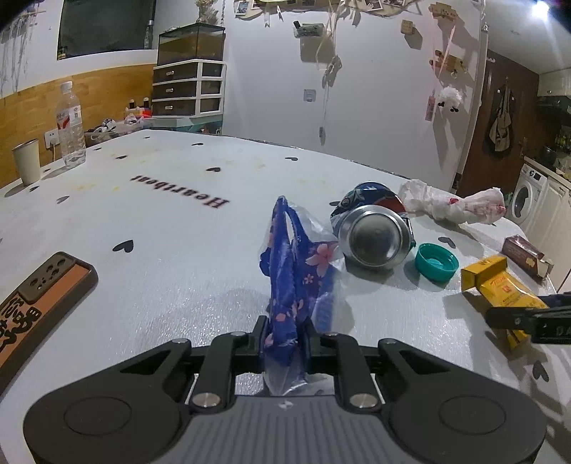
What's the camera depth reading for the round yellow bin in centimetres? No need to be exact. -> I'd need a view that shows the round yellow bin, and this one doesn't.
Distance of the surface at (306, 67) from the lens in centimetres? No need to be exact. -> 91 centimeters.
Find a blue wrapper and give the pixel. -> (290, 286)
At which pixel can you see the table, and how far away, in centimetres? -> (161, 214), 31 centimeters
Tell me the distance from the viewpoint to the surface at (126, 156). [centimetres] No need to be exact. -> 53 centimeters.
